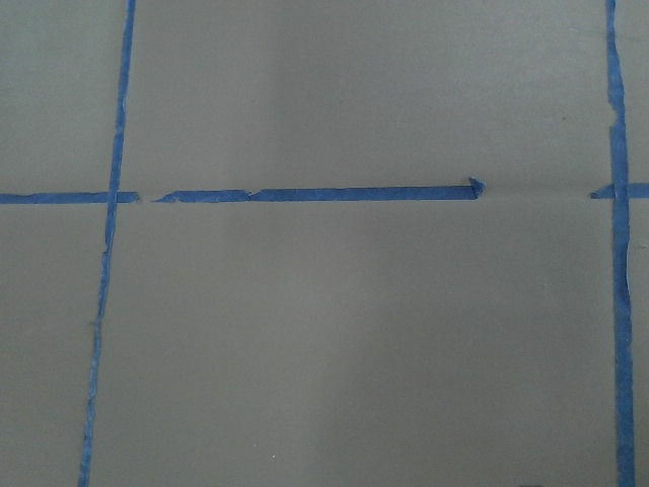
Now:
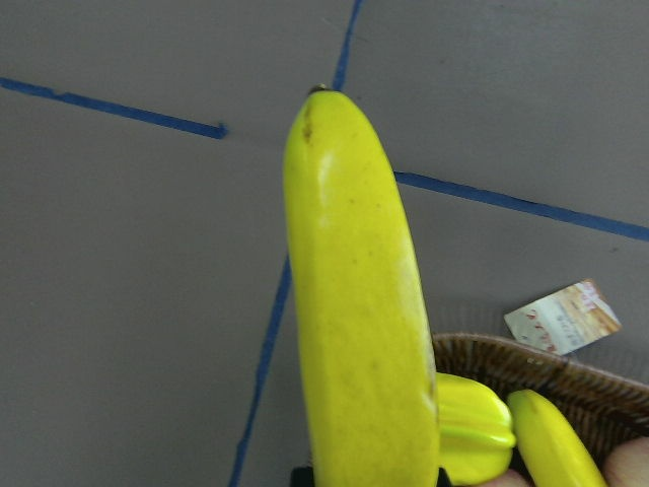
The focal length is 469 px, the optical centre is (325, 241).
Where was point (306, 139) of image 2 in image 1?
out of view
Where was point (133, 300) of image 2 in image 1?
[414, 428]
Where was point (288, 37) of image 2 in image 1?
[531, 59]
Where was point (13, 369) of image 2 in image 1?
out of view
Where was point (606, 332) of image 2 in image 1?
out of view
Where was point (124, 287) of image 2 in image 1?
[397, 413]
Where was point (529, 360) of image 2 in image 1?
out of view
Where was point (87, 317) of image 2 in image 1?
[356, 462]
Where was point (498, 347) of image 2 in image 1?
out of view
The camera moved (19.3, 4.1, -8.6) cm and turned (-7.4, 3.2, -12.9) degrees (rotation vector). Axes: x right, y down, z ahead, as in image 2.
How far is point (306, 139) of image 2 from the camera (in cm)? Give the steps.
In image 1: out of view, so can't triangulate
Depth ≈ 13.3 cm
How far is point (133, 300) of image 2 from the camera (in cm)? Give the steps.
In image 1: (414, 428)
Lens distortion: small
Corrected for the turn = (414, 428) rotated by (7.4, -3.2, 12.9) degrees = (349, 372)
Parallax in x = 349 − 133 = 216 px
Pixels from centre = 349 − 325 = 24 px
Depth = (focal length × move right − pixels from centre × move ahead) ÷ parallax = (469 × 19.3 − 24 × (-8.6)) ÷ 216 = (9051.7 − (-206.4)) ÷ 216 = 9258.1 ÷ 216 = 42.9 cm
